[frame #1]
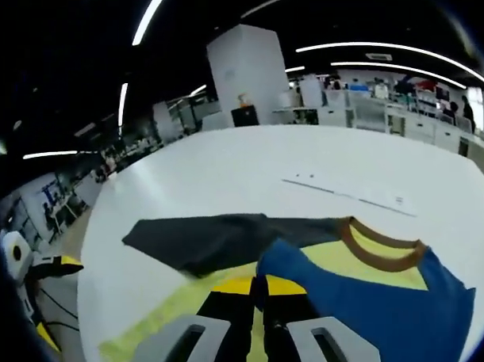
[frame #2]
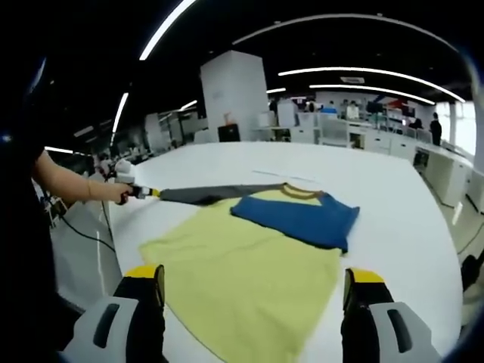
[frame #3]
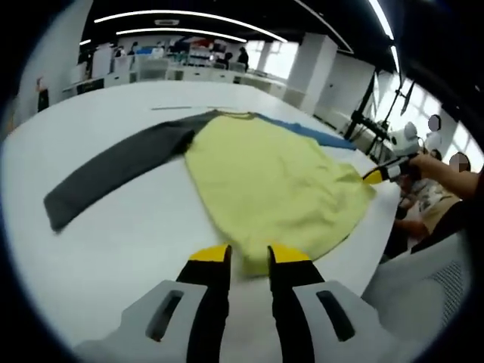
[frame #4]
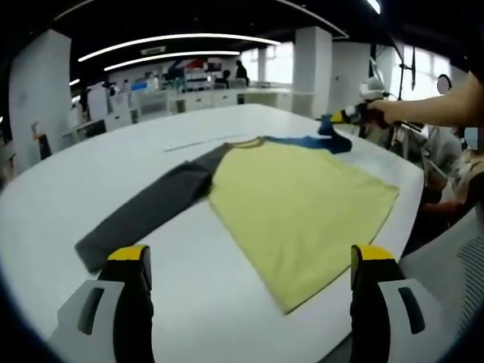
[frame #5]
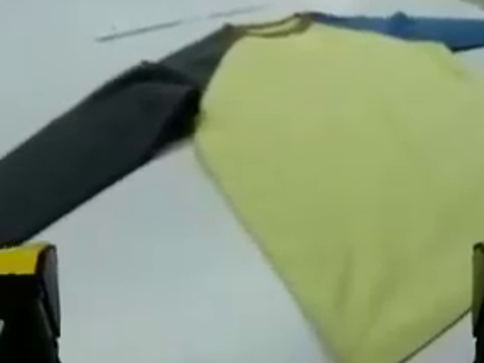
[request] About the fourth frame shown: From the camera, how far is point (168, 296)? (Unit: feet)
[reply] 0.5
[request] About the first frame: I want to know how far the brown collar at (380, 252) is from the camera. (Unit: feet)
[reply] 0.5
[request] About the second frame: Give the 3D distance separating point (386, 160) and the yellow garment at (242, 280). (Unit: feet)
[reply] 2.9
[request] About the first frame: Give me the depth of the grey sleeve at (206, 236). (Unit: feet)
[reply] 0.9
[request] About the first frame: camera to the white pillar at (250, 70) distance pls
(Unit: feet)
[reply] 7.9
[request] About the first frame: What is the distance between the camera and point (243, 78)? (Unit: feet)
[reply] 8.1
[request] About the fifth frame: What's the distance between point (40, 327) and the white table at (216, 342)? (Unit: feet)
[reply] 0.4
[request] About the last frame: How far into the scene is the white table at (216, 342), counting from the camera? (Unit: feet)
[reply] 0.6
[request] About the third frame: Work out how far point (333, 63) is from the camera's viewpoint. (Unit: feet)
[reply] 10.9
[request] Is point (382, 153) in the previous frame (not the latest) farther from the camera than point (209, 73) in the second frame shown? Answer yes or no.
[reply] no
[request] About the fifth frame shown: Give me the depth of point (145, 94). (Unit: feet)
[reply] 1.1
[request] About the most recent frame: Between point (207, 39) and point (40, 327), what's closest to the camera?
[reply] point (40, 327)
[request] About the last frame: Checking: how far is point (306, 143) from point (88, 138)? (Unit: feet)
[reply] 0.6
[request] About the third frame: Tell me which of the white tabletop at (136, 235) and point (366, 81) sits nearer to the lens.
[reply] white tabletop at (136, 235)
